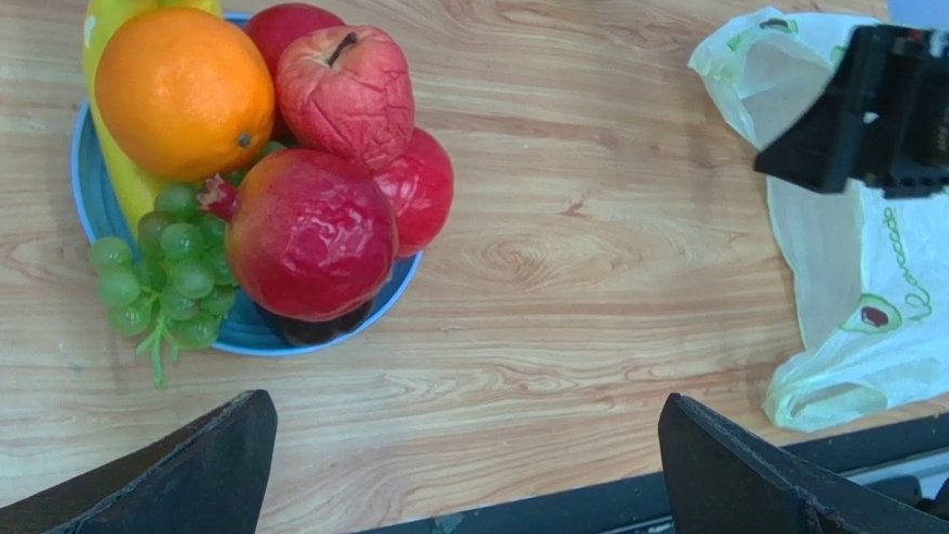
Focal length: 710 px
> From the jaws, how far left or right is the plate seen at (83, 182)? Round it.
8 inches left
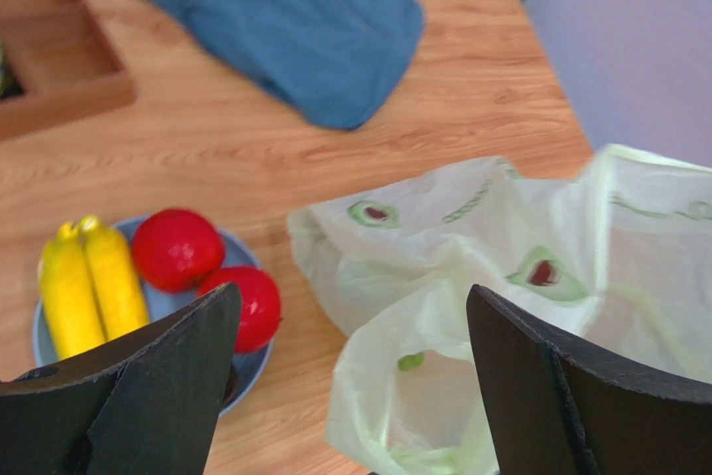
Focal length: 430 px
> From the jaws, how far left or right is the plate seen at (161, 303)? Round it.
7 inches left
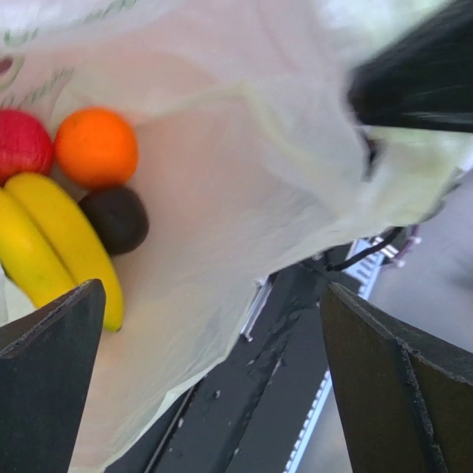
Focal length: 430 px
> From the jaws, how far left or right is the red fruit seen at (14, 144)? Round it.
7 inches left
